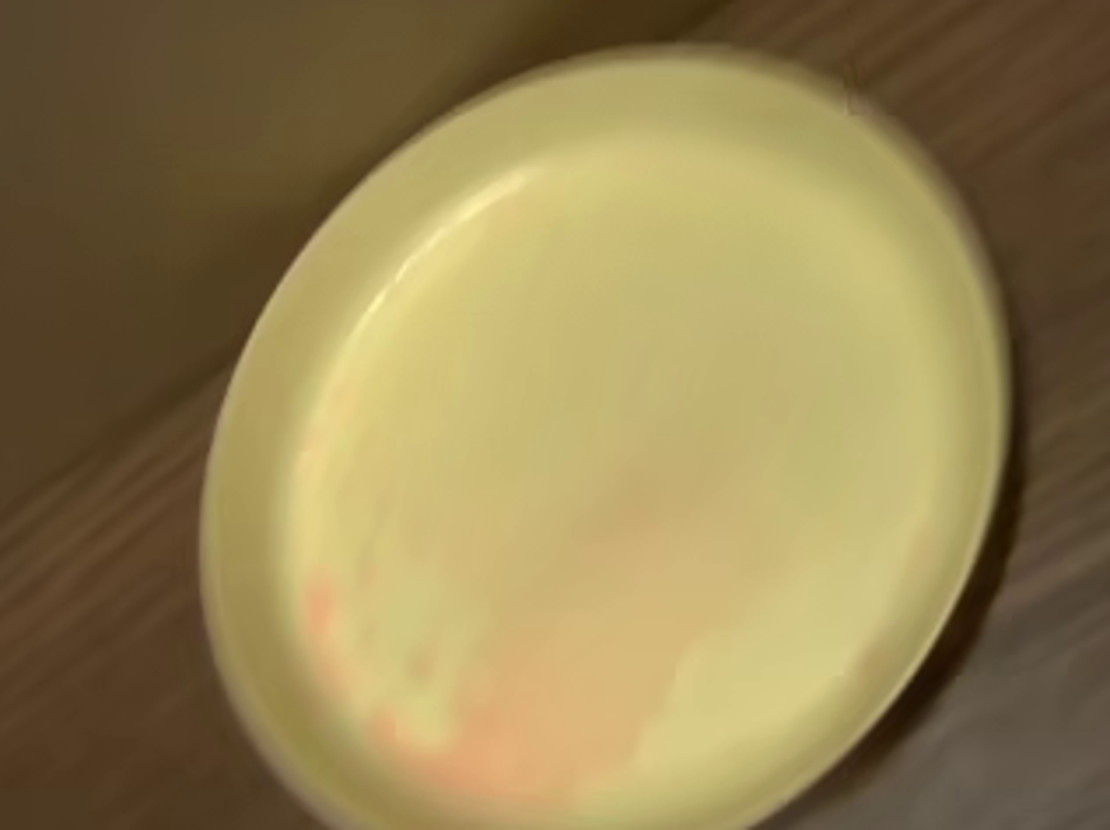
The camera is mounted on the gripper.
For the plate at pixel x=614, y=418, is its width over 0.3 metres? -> Nope
